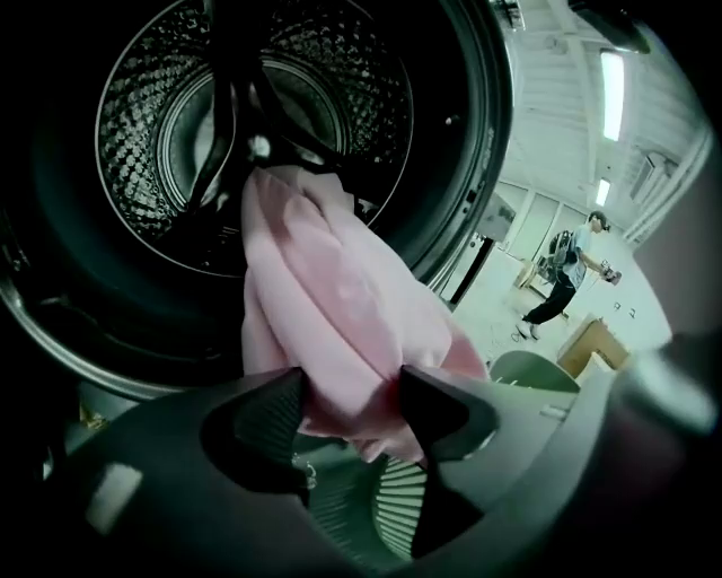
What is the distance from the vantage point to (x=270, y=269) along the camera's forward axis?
10.7cm

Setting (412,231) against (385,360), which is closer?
(385,360)

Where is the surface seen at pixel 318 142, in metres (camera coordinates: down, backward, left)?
(-0.418, -0.401, 0.109)

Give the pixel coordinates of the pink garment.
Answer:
[340, 292]

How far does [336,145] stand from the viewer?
0.435 m

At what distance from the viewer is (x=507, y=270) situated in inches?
81.21

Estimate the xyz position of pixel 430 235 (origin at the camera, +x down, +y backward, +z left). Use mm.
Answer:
(-60, -183, -85)

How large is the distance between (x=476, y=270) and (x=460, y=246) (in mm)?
611

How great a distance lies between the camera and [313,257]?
0.361ft

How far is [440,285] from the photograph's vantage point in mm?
246

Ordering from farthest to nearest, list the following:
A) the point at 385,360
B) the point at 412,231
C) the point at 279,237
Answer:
the point at 412,231, the point at 279,237, the point at 385,360

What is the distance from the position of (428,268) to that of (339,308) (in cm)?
15.7

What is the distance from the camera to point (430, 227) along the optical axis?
178 mm

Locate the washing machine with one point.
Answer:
(135,134)

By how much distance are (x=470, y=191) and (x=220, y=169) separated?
53.3cm

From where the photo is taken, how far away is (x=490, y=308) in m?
1.657

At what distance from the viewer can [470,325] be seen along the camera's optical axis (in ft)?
4.208

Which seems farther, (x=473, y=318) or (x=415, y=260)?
(x=473, y=318)
